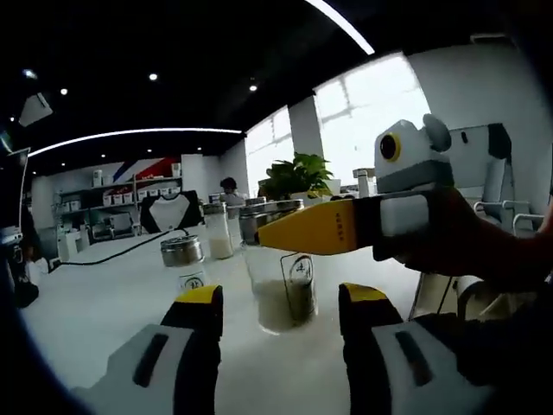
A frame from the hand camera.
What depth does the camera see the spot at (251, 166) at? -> 4.32 meters
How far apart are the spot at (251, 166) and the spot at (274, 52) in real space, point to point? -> 2.81 meters
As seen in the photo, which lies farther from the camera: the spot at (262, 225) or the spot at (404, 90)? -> the spot at (404, 90)
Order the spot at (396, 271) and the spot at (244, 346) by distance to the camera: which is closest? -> the spot at (244, 346)
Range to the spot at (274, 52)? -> 1.84 meters
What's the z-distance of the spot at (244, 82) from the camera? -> 2.50 meters
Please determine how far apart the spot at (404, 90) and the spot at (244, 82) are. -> 2.46 meters
